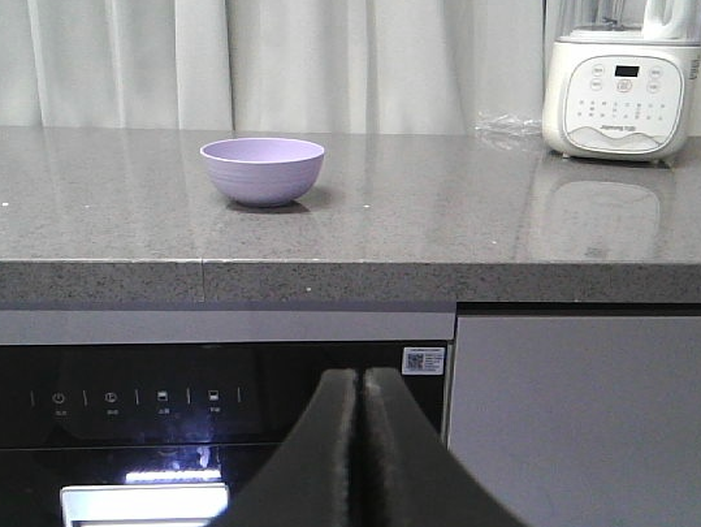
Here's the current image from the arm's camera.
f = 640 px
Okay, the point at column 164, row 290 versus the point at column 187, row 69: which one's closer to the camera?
point at column 164, row 290
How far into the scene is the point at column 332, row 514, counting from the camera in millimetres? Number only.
72
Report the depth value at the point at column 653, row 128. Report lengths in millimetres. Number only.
881
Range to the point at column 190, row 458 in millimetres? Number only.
642
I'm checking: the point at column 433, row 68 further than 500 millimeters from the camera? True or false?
true
